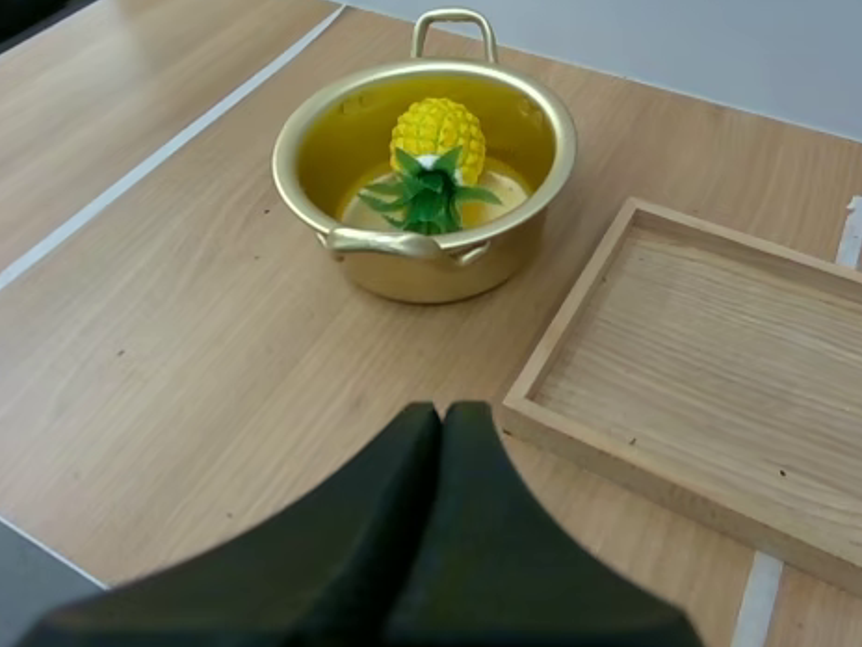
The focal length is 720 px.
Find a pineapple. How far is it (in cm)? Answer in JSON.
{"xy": [437, 140], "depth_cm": 42.5}
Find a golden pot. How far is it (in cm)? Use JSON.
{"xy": [329, 149], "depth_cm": 43.4}
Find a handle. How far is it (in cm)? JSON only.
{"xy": [454, 13], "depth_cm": 45.6}
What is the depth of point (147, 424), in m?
0.36
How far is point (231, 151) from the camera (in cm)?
50.6
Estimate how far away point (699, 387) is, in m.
0.36
